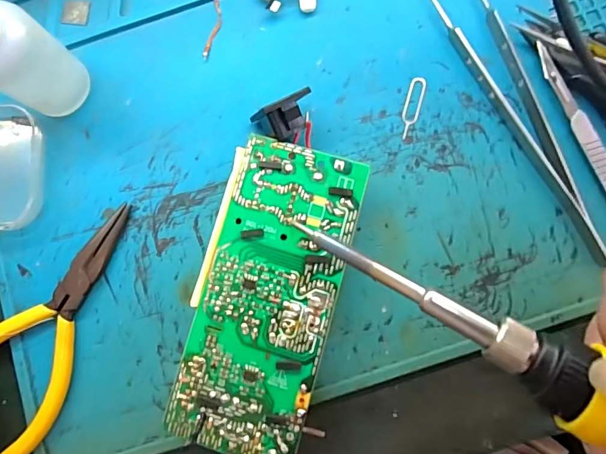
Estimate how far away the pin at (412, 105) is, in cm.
21.8
